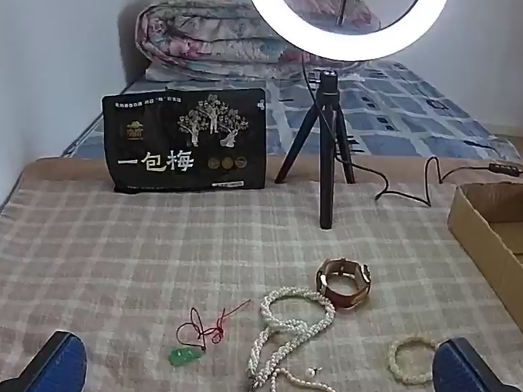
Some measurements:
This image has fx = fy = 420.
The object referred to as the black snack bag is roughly 0.236 m long.
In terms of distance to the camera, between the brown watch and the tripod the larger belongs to the tripod.
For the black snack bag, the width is 0.148 m.
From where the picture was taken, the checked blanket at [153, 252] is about 0.489 m away.
